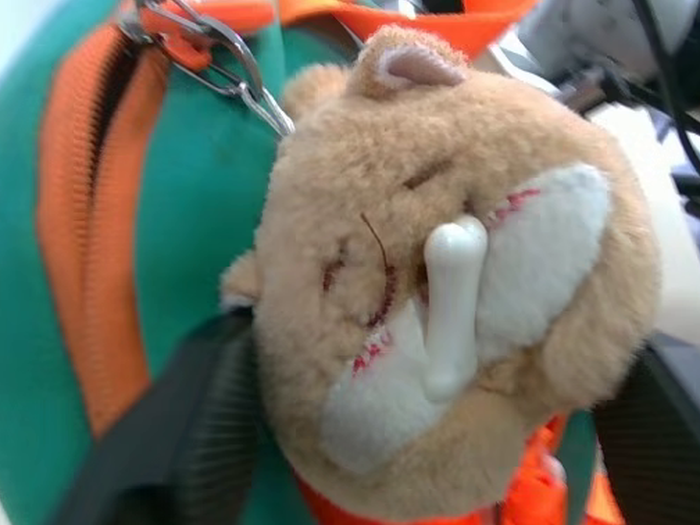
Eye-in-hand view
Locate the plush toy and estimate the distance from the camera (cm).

[425, 275], 8 cm

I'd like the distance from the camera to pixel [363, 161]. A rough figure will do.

Approximately 8 cm.

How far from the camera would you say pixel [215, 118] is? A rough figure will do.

Pixel [215, 118] sits about 10 cm away.

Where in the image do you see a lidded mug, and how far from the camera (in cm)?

This photo doesn't show any lidded mug.

